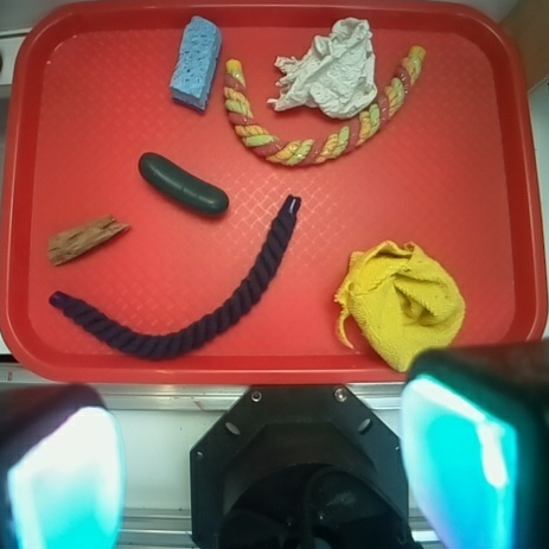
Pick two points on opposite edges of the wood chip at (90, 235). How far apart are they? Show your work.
Real span ≈ 6.1 cm
Edges: (48, 254), (121, 222)
Apparent span = √((121 − 48)² + (254 − 222)²) = 80 px
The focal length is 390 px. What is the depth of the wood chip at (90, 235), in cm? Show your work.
Distance from the camera = focal length × real span / apparent span = 390 × 6.1 / 80 = 29.7 cm
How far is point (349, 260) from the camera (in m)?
0.305
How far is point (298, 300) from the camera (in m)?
0.301
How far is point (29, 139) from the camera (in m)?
0.307
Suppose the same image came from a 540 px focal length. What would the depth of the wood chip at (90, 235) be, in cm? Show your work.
Distance from the camera = focal length × real span / apparent span = 540 × 6.1 / 80 = 41.2 cm
